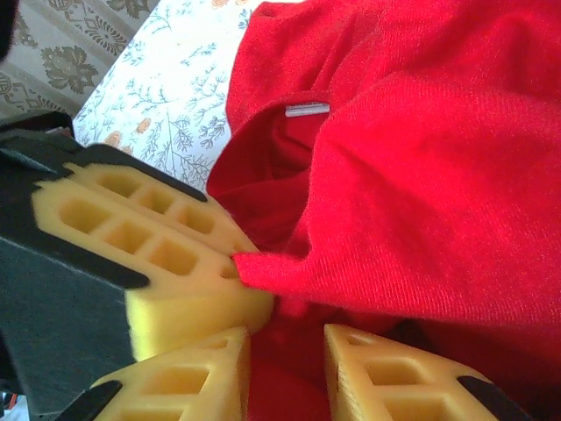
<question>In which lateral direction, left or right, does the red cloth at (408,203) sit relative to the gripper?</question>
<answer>right</answer>
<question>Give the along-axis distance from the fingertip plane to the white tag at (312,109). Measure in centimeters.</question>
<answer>around 10.5cm</answer>
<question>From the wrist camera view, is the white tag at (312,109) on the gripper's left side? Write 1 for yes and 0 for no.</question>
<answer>0</answer>
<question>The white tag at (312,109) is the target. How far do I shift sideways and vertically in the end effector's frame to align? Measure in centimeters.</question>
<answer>right 1.4cm, then up 4.5cm</answer>
